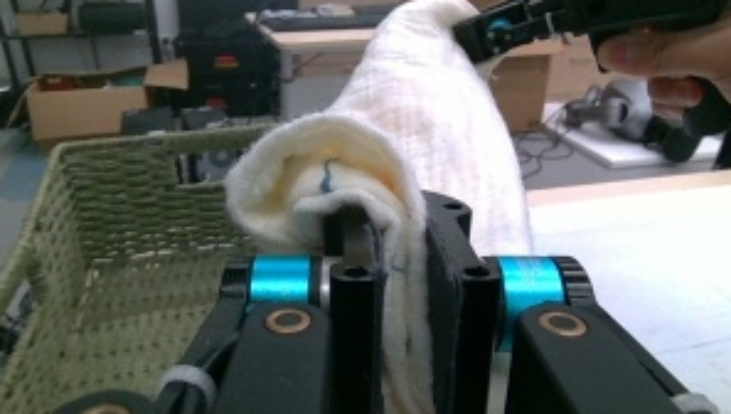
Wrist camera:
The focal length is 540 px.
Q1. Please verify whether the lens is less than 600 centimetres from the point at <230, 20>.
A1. yes

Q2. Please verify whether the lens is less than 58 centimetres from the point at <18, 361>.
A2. yes

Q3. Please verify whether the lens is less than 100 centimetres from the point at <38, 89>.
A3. no

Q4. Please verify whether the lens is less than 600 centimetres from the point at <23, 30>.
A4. yes

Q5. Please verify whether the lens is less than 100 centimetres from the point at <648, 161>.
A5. no

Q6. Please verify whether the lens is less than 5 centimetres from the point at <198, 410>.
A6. no

